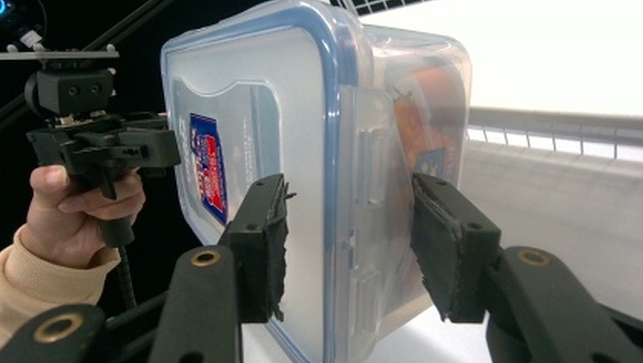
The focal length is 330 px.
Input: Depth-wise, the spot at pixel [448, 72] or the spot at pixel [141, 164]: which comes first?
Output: the spot at pixel [448, 72]
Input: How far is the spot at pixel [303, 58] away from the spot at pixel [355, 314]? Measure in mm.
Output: 74 mm
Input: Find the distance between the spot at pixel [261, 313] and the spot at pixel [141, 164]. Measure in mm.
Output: 186 mm
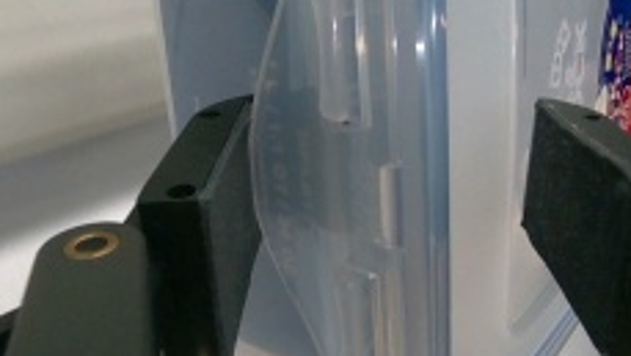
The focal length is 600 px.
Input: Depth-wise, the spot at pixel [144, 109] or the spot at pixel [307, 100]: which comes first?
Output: the spot at pixel [307, 100]
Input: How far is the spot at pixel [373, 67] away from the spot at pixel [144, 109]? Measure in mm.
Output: 268 mm
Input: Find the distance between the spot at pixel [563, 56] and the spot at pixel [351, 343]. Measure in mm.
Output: 102 mm
